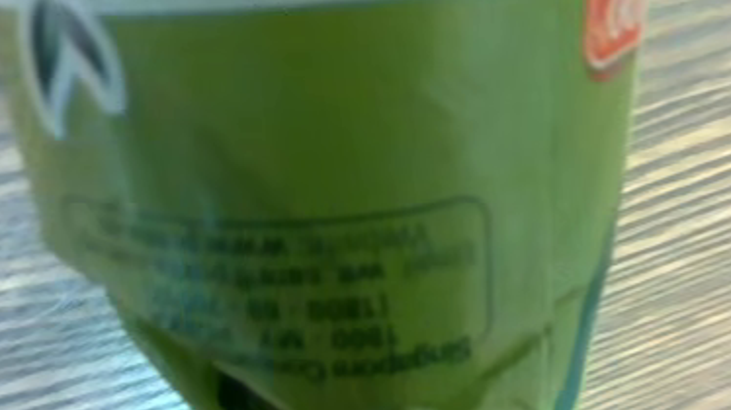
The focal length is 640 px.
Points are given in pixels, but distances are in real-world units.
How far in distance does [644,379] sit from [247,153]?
14.9cm

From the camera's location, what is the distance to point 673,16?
0.414 feet

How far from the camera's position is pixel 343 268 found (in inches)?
2.43

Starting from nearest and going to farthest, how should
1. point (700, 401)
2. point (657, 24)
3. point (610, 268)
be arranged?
point (657, 24), point (610, 268), point (700, 401)

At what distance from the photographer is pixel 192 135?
0.06m

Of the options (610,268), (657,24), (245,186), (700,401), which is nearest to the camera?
(245,186)

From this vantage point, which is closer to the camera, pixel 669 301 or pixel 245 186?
pixel 245 186

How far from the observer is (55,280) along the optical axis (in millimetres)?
125

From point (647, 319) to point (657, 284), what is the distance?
0.035 feet

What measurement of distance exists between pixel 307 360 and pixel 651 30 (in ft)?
0.34

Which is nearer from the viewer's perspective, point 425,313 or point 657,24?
point 425,313

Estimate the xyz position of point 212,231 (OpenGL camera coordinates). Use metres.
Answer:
(-0.015, -0.003, -0.064)

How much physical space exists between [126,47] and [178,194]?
0.60 inches

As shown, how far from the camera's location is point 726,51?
132 millimetres

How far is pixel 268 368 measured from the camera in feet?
0.21

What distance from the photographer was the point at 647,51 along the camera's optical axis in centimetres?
12.8

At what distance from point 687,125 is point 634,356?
0.212ft

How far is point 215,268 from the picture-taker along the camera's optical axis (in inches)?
2.54

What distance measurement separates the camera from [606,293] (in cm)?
15.4

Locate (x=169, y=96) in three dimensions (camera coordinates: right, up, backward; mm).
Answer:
(-19, 11, -63)

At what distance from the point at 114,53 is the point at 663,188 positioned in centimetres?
12.5

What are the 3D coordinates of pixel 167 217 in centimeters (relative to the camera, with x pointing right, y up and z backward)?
(-2.0, -0.1, -6.6)

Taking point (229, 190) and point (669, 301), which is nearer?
point (229, 190)
